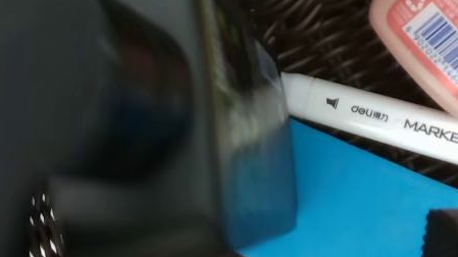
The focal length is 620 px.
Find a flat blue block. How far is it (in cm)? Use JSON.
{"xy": [364, 226], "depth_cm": 20.5}
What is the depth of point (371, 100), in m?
0.21
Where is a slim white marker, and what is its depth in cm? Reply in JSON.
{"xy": [405, 129], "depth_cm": 20.6}
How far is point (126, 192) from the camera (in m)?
0.11
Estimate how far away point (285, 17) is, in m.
0.23
